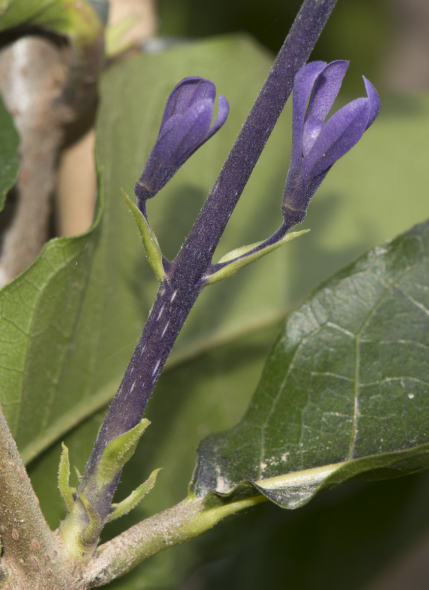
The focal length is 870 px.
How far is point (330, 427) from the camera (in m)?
0.12
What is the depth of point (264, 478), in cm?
11.9
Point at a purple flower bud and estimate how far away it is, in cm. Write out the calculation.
Location: (319, 132)
Edges: (291, 224), (344, 61)
Apparent size = √((344 − 291)² + (224 − 61)²) = 171 px
Actual size ≈ 1.8 cm
Distance from the camera = focal length × actual size / apparent size = 870 × 1.8 / 171 = 9.2 cm
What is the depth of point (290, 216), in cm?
9.3
